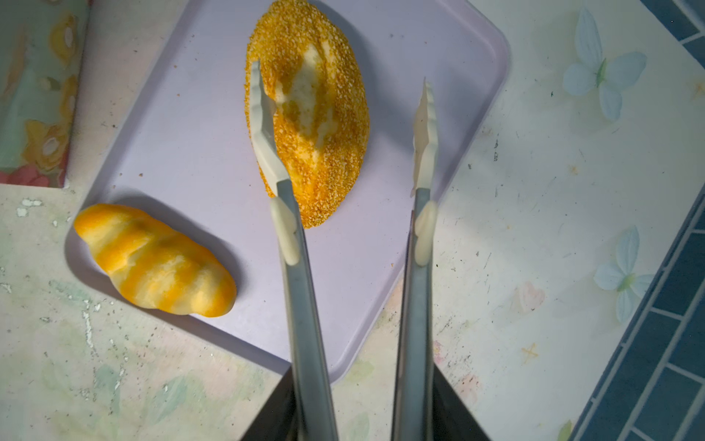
At what distance from the camera does the smooth striped roll seen at column 154, row 261 appear (centimetres)? Leave out the unit.

19.2

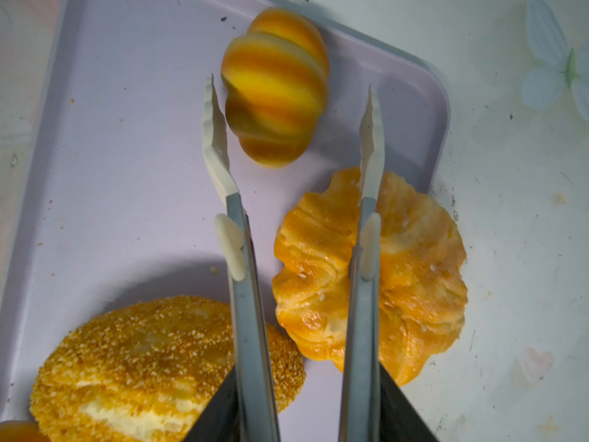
At what distance from the camera does the seeded loaf seen at column 158, row 355 appear (centimetres)? Leave out the unit.

13.7

